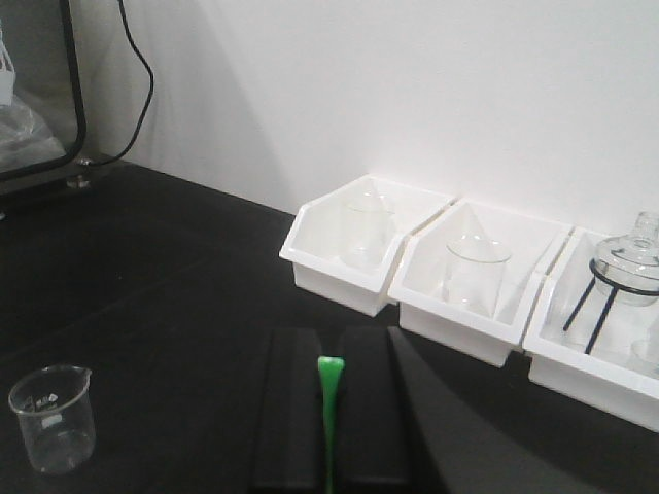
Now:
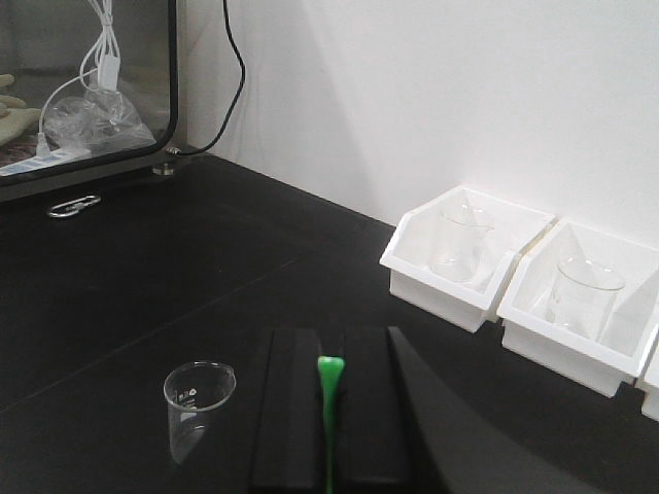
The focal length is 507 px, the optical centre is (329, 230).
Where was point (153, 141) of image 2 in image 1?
[63, 153]
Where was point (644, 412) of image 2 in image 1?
[530, 378]
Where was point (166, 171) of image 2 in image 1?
[81, 183]
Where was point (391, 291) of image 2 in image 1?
[296, 284]
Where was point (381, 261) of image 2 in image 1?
[281, 255]
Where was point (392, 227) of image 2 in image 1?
hidden
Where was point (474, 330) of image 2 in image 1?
[374, 314]
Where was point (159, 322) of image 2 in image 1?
[45, 334]
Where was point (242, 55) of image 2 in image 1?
[149, 62]
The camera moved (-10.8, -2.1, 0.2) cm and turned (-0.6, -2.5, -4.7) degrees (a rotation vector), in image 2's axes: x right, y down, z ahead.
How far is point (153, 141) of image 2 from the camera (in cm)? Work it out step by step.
In image 1: (63, 153)
Lens distortion: small
Corrected for the turn = (63, 153) rotated by (0.6, 2.5, 4.7) degrees = (97, 129)
Disparity in x = 97 - 153 = -56 px
Pixels from centre = 97 - 329 = -232 px
Depth = (focal length · move right - pixels from centre · move ahead) / disparity = (507 · (-10.8) - (-232) · 0.2) / (-56) = (-5475.6 - (-46.4)) / (-56) = -5429.2 / (-56) = 97.0 cm
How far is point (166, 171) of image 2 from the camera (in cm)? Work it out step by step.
In image 1: (81, 183)
Lens distortion: small
Corrected for the turn = (81, 183) rotated by (0.6, 2.5, 4.7) degrees = (112, 160)
Disparity in x = 112 - 166 = -54 px
Pixels from centre = 112 - 329 = -217 px
Depth = (focal length · move right - pixels from centre · move ahead) / disparity = (507 · (-10.8) - (-217) · 0.2) / (-54) = (-5475.6 - (-43.4)) / (-54) = -5432.2 / (-54) = 100.6 cm
